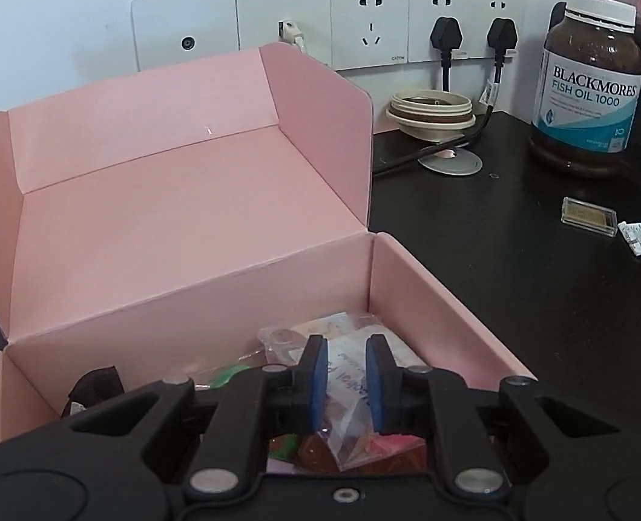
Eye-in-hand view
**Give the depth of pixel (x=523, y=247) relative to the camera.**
Roughly 0.284 m.

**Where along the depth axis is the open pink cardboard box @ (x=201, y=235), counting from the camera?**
It's roughly 0.196 m from the lens.

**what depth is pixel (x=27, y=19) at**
Looks like 0.256 m.

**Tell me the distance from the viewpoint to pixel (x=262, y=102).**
0.263 m.

